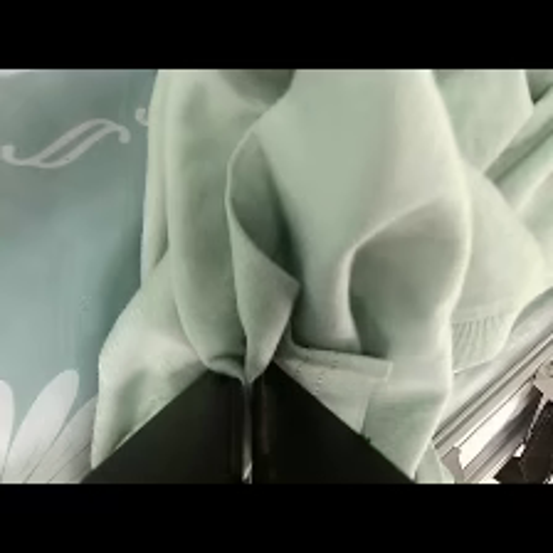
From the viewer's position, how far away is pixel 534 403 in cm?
59.8

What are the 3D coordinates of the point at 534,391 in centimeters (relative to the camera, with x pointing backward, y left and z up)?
(-57.5, -26.8, -10.2)

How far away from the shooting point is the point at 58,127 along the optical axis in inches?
5.63

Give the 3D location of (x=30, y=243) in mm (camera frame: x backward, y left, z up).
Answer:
(-152, 58, 11)

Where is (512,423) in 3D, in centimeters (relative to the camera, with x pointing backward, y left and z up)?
(-57.4, -24.6, -13.3)

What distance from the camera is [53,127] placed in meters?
0.142

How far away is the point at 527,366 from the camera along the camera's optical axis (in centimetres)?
51.7

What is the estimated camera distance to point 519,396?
548mm

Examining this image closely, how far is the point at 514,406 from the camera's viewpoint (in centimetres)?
55.1

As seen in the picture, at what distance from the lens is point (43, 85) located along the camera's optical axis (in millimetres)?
136

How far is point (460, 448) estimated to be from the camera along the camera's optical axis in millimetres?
498

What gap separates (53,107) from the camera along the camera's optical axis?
0.140m
